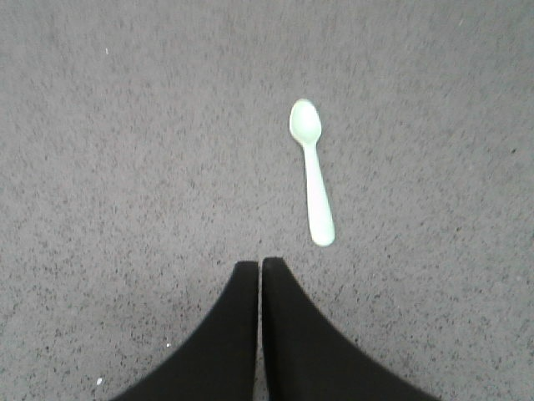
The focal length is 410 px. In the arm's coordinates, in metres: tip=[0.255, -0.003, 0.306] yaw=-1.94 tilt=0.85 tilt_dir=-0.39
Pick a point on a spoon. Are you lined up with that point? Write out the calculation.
Spoon: pixel (304, 123)
Where the gripper would land if it went straight down: (243, 356)
Error right in the image ≈ 0.059 m
Error up in the image ≈ 0.218 m
Image right, in the arm's axes = (cos(yaw), sin(yaw)) = (cos(-1.94), sin(-1.94)) = (-0.361, -0.933)
Image up, in the arm's axes = (-sin(yaw), cos(yaw)) = (0.933, -0.361)
Move = error right × image right + error up × image up = 0.059 × (-0.361, -0.933) + 0.218 × (0.933, -0.361) = (0.182, -0.134) m
Goal = tip + move = (0.255, -0.003) + (0.182, -0.134) = (0.437, -0.137) m
Distance to move = √(0.182² + (-0.134)²) = 0.226 m
Lined up (within 0.02 m)? 0.226 ≥ 0.02, so no
